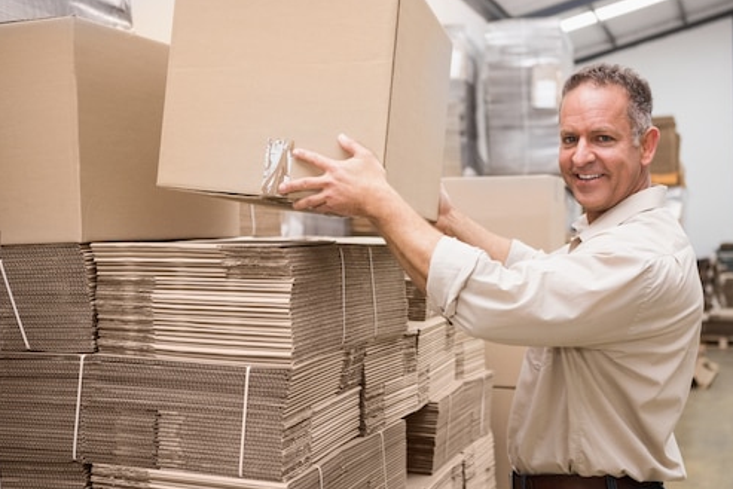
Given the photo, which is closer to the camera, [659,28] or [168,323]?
[168,323]

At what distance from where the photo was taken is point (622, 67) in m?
2.31

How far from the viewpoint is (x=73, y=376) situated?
2.19m

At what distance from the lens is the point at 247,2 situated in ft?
6.31

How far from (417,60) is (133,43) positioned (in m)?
0.80

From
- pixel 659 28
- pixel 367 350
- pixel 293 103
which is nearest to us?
pixel 293 103

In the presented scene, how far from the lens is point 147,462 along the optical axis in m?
2.13

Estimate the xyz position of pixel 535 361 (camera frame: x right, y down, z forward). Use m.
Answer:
(0.48, 0.34, 2.31)

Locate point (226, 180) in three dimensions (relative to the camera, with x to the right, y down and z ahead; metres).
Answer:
(-0.33, -0.15, 1.94)

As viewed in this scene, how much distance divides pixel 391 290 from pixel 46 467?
3.64ft

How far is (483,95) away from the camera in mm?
5973

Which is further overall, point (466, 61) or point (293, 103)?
point (466, 61)

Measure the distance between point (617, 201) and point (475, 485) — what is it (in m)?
1.74

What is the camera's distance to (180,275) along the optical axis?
82.9 inches

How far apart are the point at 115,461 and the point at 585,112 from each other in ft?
5.23

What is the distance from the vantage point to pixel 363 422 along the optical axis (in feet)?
8.08

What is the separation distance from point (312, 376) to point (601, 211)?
99 cm

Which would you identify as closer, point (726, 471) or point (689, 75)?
point (726, 471)

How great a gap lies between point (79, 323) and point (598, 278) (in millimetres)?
1340

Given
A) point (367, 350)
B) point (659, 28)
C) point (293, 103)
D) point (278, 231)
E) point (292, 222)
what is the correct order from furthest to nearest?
point (659, 28)
point (292, 222)
point (278, 231)
point (367, 350)
point (293, 103)

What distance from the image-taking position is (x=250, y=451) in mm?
2013

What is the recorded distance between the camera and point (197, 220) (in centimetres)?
260

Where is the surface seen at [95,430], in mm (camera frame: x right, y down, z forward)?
(-709, 488, 2177)
